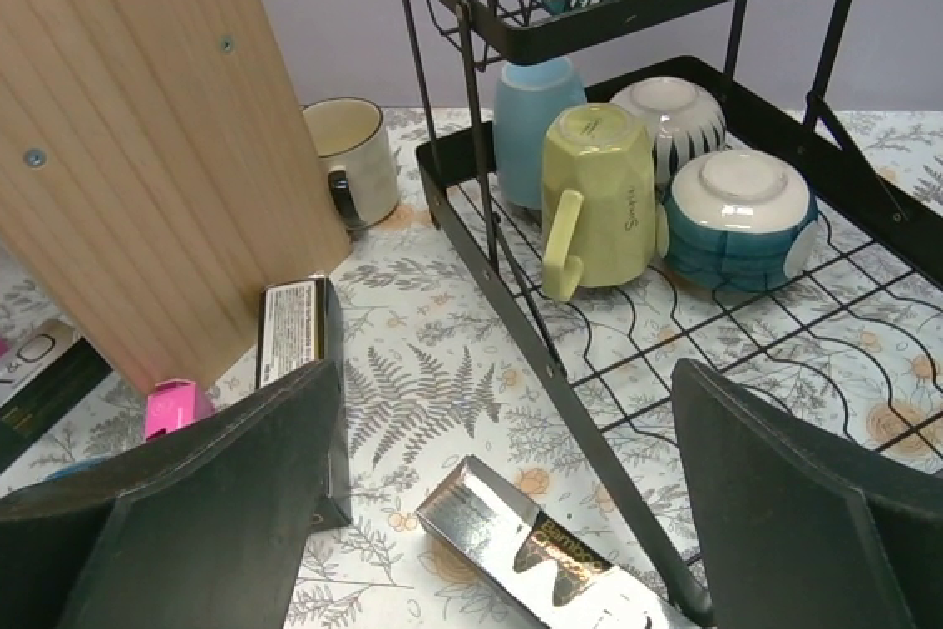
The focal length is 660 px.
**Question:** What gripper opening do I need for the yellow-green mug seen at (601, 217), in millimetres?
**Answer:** Best guess: 76 mm.

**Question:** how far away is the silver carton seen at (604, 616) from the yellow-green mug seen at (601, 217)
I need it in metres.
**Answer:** Around 0.235 m.

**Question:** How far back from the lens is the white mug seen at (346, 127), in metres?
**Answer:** 0.557 m or so.

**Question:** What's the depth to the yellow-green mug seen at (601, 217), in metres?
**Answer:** I'd say 0.427 m.

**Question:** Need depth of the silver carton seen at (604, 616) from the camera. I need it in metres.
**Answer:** Roughly 0.311 m.

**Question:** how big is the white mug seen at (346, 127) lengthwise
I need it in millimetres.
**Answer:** Roughly 113 mm at its longest.

